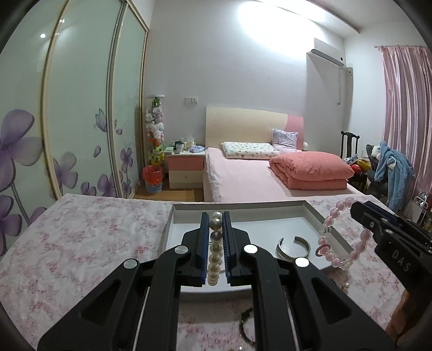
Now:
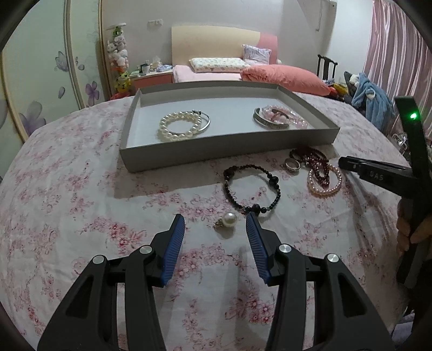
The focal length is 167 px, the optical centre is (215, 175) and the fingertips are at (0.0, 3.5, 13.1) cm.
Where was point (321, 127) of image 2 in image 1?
[342, 254]
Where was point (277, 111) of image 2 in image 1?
[299, 240]
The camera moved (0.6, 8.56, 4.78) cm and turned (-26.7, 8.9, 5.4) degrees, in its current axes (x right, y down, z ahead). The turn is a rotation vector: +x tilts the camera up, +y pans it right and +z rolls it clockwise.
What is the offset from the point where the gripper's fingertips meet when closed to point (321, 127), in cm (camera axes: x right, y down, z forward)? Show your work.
In image 1: (342, 254)
Lens distortion: too large to triangulate
Depth by eye ≈ 26.0 cm
Right of the camera ≈ 20.0 cm
Down from the camera ≈ -9.1 cm
From the fingertips = (right, down, depth) - fingertips = (20.0, -9.1, 26.0) - (0.0, 3.5, 13.1) = (20.0, -12.6, 12.9) cm
Between the fingers? no
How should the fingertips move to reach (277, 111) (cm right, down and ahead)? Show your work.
In image 1: (299, 240)
Lens distortion: too large to triangulate
Depth by eye ≈ 28.3 cm
Right of the camera ≈ 11.7 cm
Down from the camera ≈ -12.1 cm
From the fingertips = (right, down, depth) - fingertips = (11.7, -12.1, 28.3) - (0.0, 3.5, 13.1) = (11.7, -15.6, 15.2) cm
Between the fingers? no
